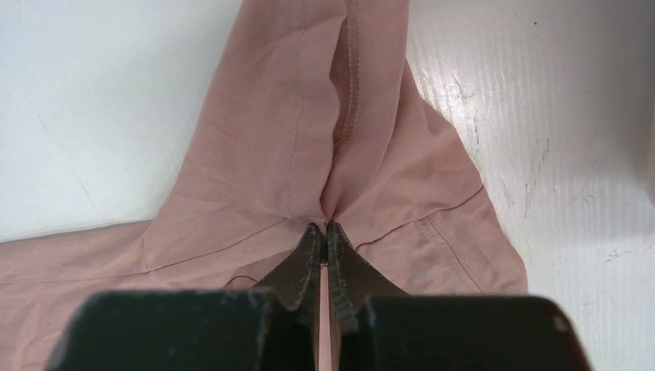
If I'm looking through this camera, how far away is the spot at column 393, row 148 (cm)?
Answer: 16.1 cm
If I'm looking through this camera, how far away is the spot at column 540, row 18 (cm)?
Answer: 14.3 cm
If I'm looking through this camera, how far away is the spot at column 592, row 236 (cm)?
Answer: 18.1 cm
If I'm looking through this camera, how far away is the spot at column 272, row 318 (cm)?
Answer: 3.4 cm
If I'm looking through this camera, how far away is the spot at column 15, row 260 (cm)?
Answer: 22.4 cm
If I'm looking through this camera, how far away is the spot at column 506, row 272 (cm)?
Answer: 18.7 cm
